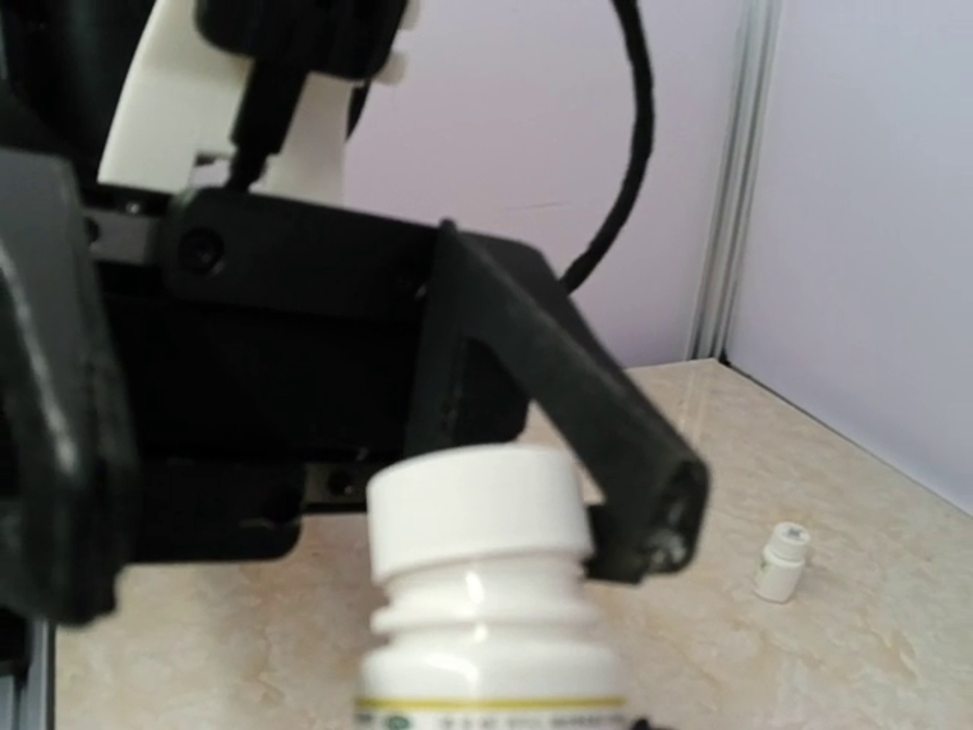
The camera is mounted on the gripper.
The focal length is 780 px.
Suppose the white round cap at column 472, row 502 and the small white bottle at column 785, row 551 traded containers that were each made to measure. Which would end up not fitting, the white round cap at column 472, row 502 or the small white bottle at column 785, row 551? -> The small white bottle.
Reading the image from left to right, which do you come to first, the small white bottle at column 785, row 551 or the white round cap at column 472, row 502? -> The white round cap.
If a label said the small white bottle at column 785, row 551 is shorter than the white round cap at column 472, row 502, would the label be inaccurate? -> Yes.
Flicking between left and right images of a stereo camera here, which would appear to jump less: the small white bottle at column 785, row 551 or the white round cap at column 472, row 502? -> The small white bottle.
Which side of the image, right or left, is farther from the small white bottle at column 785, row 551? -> Left.
